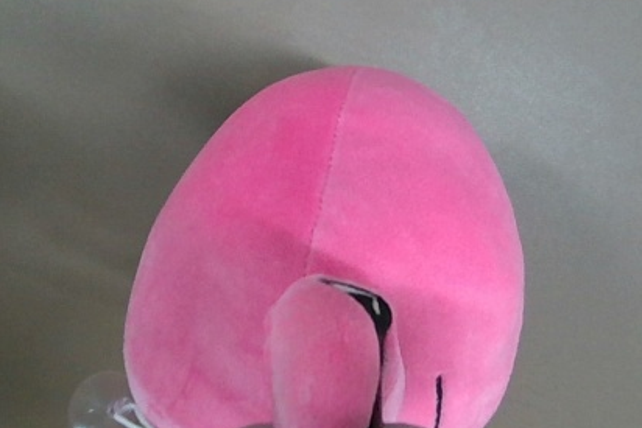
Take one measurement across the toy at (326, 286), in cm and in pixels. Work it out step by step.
Real size ≈ 12.2 cm
Edge pixels: (185, 172), (489, 418)
Size in pixels = √((489 − 185)² + (418 − 172)²) = 391 px
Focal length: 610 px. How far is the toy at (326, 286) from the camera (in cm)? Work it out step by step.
Distance from the camera = focal length × real size / size in pixels = 610 × 12.2 / 391 = 19.0 cm
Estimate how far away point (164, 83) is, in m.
0.363
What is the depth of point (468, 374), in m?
0.172
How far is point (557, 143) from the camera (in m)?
0.371
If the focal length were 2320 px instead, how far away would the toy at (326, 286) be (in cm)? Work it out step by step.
Distance from the camera = focal length × real size / size in pixels = 2320 × 12.2 / 391 = 72.4 cm
